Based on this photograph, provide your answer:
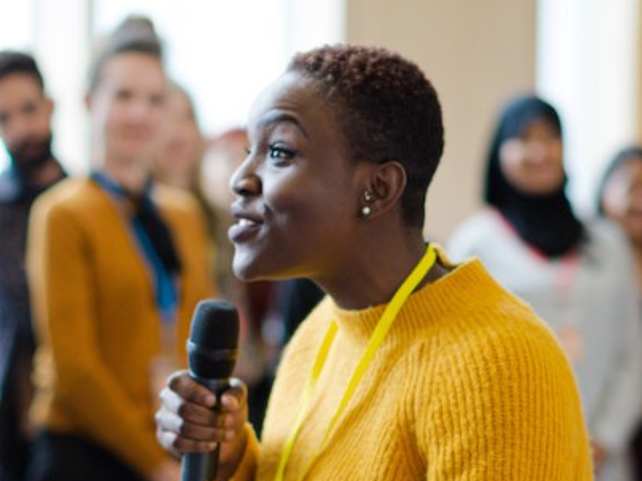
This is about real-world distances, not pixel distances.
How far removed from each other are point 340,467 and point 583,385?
2770 millimetres

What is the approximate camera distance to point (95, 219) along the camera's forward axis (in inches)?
149

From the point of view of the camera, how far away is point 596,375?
15.1 ft

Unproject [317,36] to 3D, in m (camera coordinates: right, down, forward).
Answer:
(-0.01, -0.90, 7.66)

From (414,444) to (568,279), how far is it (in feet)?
9.32

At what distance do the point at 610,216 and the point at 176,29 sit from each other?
8.01 feet

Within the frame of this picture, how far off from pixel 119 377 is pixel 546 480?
2.15 metres

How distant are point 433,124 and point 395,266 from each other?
0.57ft

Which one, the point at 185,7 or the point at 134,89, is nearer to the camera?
the point at 134,89

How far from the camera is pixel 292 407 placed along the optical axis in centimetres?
207

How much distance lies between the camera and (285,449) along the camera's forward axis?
1990 millimetres

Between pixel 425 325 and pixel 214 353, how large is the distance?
307 mm

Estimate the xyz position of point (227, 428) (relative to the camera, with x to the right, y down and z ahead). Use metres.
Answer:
(-0.11, 0.23, 2.05)

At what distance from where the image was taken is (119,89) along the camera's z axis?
3907mm

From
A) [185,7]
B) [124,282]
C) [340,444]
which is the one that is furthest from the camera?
[185,7]

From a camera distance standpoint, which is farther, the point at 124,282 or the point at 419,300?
the point at 124,282

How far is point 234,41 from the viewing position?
7.39 metres

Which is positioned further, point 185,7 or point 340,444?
point 185,7

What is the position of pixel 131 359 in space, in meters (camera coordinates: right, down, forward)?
(-0.42, 0.26, 3.78)

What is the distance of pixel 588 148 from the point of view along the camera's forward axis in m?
8.89

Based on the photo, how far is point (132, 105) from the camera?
153 inches

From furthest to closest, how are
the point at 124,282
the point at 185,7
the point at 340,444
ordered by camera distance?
the point at 185,7
the point at 124,282
the point at 340,444

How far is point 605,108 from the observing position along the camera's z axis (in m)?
9.00
